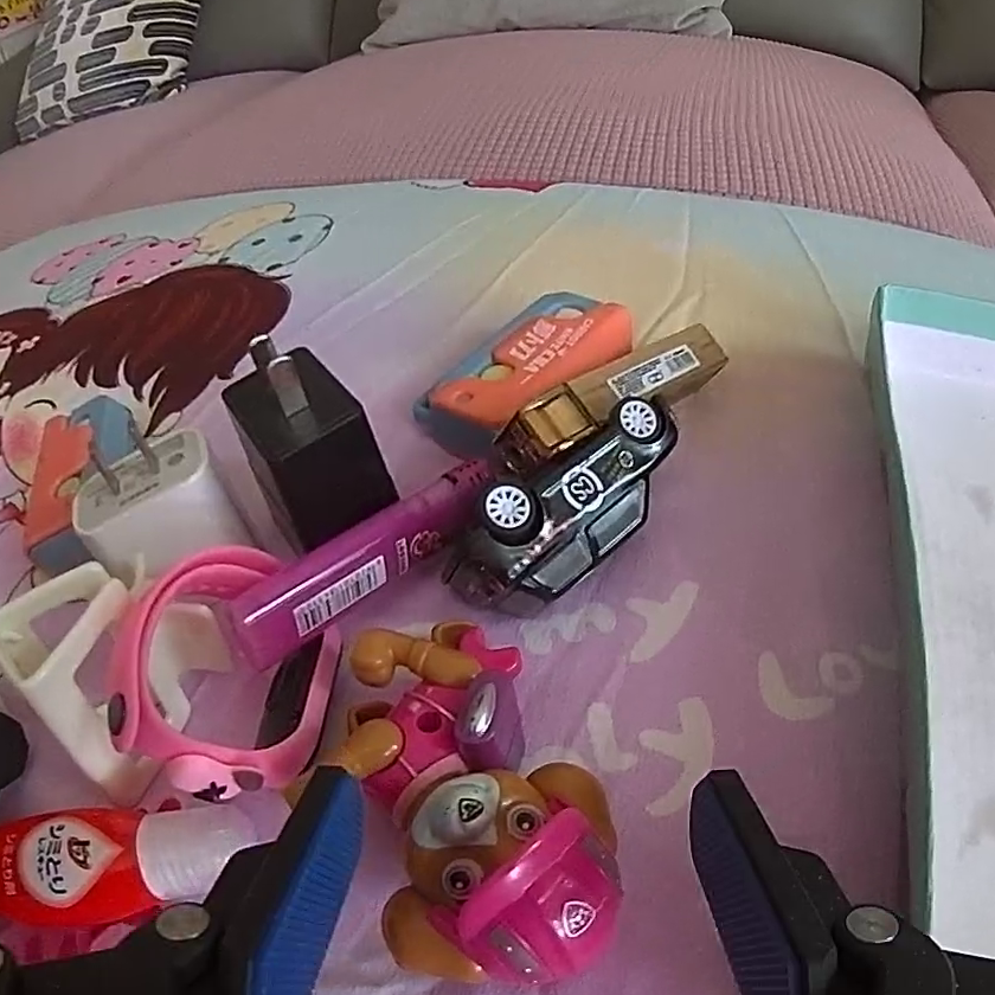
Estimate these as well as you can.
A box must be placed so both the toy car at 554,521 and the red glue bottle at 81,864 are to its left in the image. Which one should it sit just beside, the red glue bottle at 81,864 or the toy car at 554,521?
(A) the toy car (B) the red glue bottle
(A) the toy car
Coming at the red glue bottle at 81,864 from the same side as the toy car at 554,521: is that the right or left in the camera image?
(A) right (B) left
(A) right
